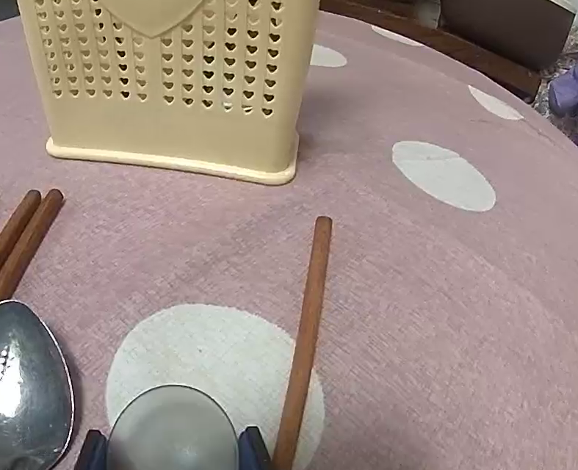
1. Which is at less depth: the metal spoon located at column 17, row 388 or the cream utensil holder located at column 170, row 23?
the metal spoon
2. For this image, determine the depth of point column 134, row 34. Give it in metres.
The depth is 0.176 m.
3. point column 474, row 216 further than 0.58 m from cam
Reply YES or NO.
NO
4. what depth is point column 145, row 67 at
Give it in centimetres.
18.7 cm.
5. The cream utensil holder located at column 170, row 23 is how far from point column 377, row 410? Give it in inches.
About 6.6 in apart.
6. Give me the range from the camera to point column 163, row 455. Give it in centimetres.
Approximately 11.0 cm.
